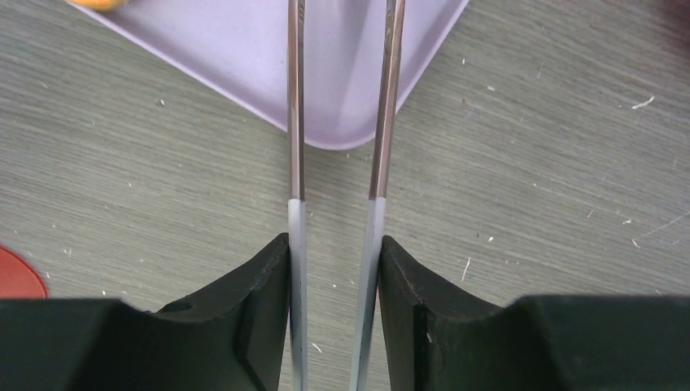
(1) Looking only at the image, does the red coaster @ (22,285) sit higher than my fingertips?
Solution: no
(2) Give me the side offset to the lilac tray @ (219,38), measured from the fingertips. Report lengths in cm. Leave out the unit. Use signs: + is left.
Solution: 5.8
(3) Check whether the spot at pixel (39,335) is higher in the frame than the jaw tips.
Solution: no
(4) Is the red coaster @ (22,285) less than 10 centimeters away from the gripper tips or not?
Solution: no
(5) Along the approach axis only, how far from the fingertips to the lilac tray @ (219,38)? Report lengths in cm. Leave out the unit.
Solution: 9.5
